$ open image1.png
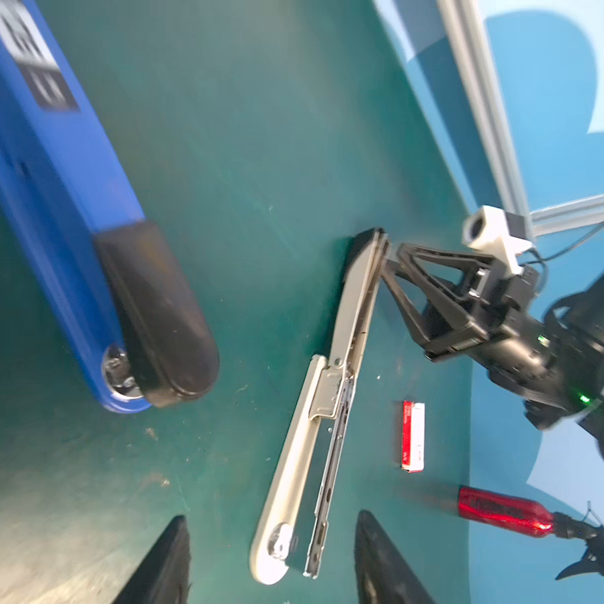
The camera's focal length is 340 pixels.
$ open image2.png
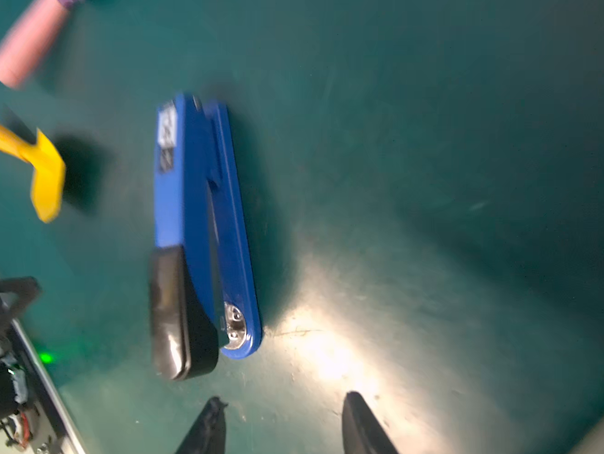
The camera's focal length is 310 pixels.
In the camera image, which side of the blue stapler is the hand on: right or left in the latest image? right
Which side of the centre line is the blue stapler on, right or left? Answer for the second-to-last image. left
